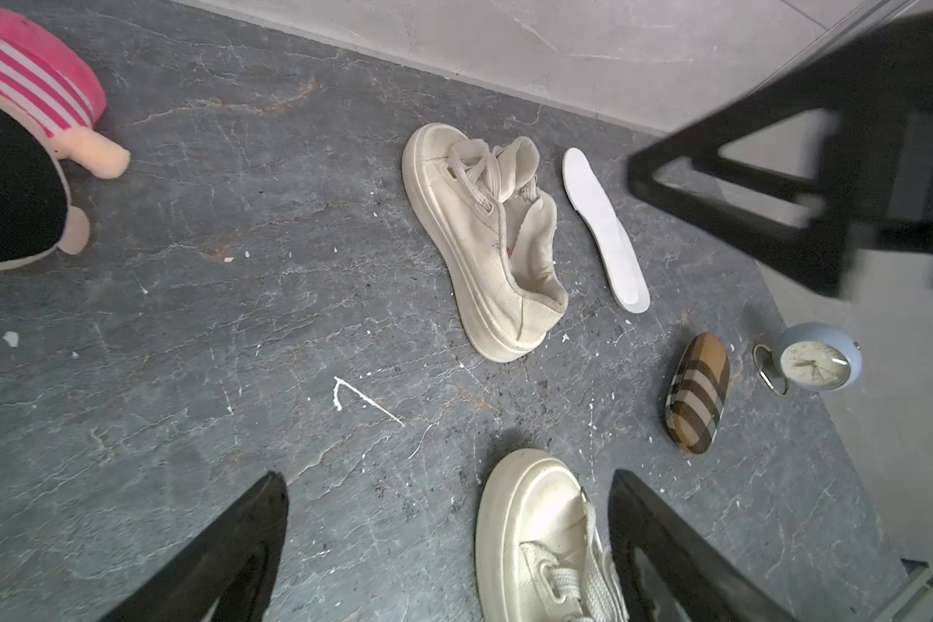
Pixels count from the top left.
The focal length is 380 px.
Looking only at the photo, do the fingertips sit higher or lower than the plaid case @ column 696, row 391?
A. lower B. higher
A.
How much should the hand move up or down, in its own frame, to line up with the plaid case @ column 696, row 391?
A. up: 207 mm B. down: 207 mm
B.
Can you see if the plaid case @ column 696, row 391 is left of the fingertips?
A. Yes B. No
B.
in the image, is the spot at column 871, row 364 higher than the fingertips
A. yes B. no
A.
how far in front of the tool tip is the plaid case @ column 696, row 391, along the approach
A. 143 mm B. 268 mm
B.
